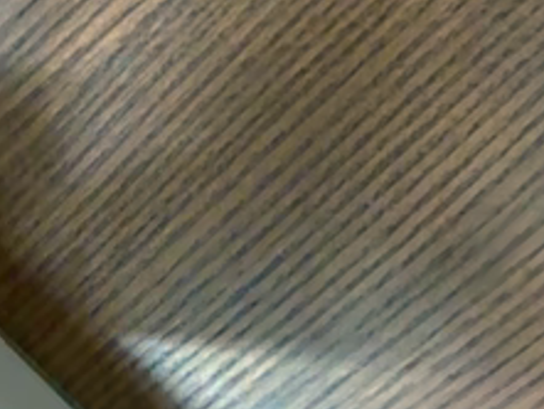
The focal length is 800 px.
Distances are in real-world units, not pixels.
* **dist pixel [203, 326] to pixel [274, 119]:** 1.3 inches
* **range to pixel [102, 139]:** 4.4 inches
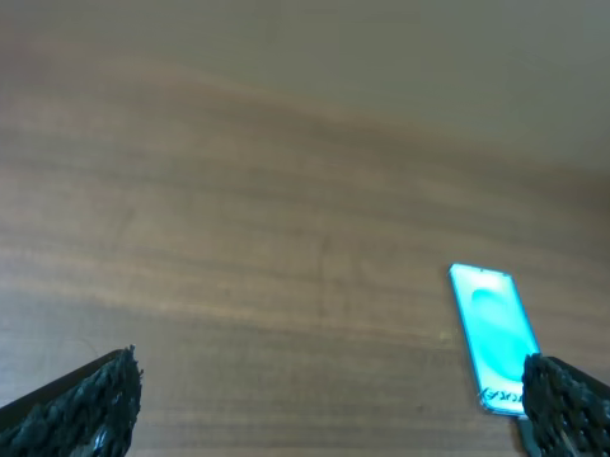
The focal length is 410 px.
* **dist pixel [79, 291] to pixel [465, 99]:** 21.5 inches
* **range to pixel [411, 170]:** 20.6 inches
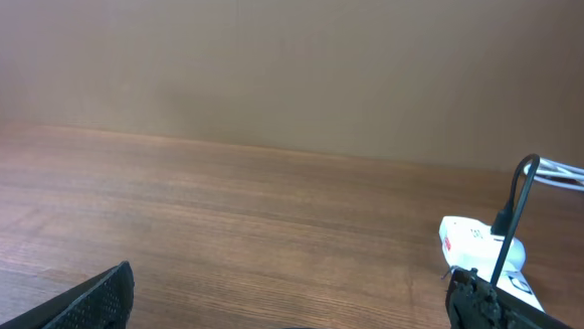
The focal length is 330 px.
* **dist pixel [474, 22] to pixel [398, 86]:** 5.7 inches
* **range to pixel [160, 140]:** 26.3 inches
